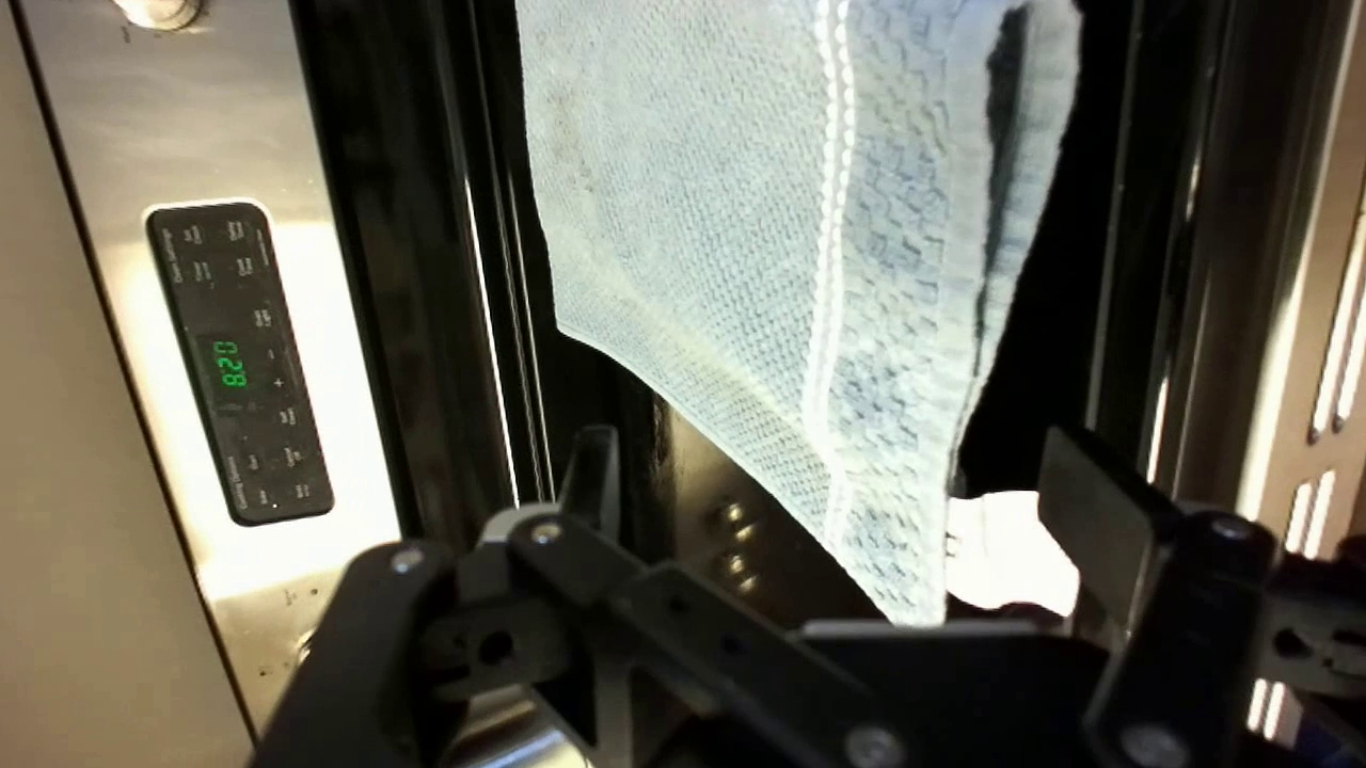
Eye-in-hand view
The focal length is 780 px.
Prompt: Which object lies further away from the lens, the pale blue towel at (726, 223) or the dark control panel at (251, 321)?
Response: The dark control panel

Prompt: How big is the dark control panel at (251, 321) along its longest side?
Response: 24.3 cm

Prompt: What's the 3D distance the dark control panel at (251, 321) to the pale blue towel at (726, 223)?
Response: 43.0 cm

